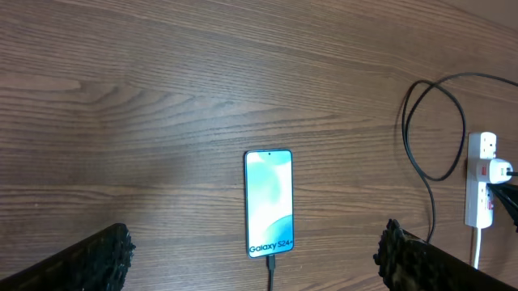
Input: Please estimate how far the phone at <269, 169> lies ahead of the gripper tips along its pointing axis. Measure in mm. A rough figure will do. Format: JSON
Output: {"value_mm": 265}
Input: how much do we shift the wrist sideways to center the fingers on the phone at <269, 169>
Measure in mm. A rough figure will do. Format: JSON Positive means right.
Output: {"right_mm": 15}
